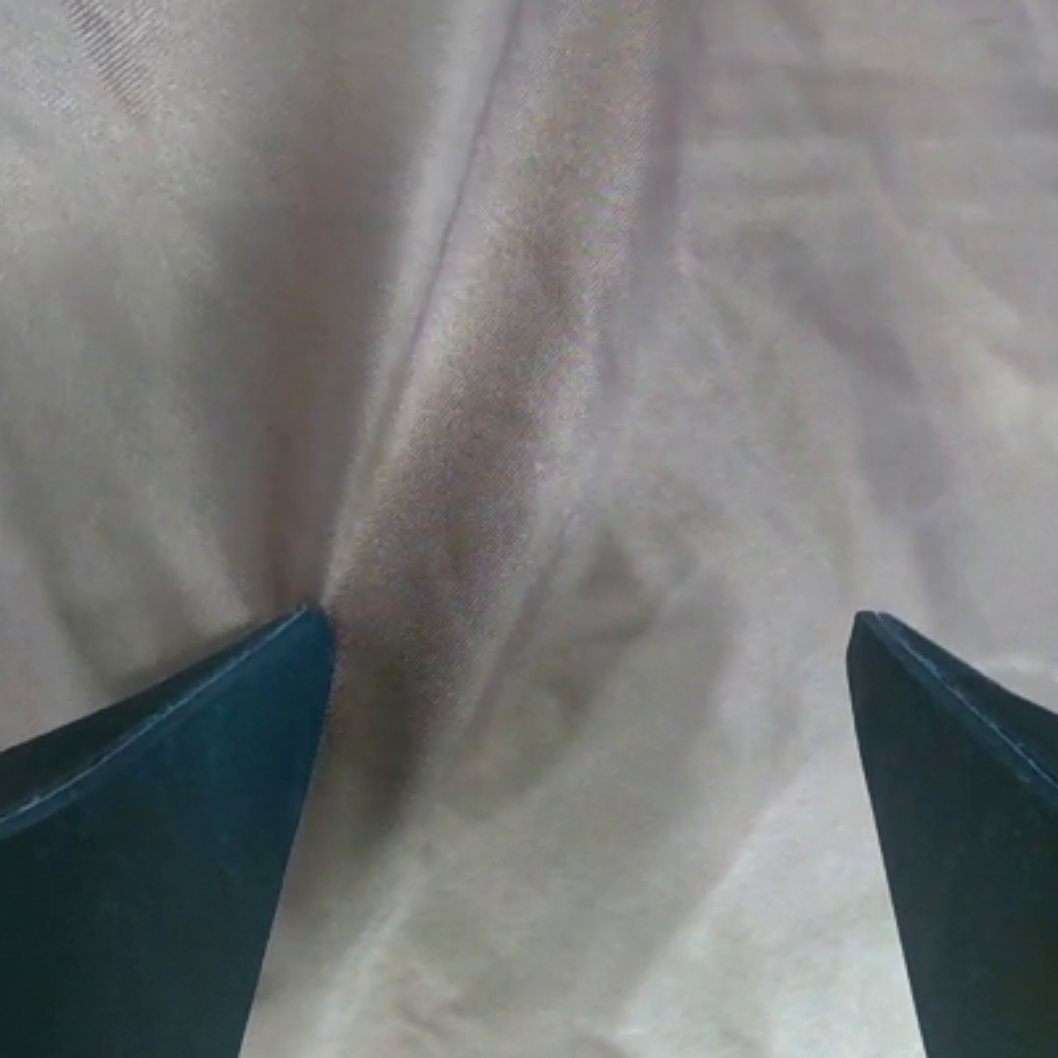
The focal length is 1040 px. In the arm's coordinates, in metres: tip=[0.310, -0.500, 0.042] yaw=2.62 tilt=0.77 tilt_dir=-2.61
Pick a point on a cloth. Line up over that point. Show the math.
Cloth: pixel (596, 273)
Where the gripper would land: (535, 596)
Error right in the picture ≈ 0.011 m
Error up in the picture ≈ 0.051 m
Picture right, in the arm's axes = (cos(yaw), sin(yaw)) = (cos(2.62), sin(2.62)) = (-0.867, 0.498)
Picture up, in the arm's axes = (-sin(yaw), cos(yaw)) = (-0.498, -0.867)
Move = error right · picture right + error up · picture up = 0.011 · (-0.867, 0.498) + 0.051 · (-0.498, -0.867) = (-0.035, -0.039) m
Target = tip + move = (0.310, -0.500) + (-0.035, -0.039) = (0.275, -0.539) m
Distance to move = √((-0.035)² + (-0.039)²) = 0.052 m
Lined up to begin with (within 0.02 m)? 0.052 ≥ 0.02, so no
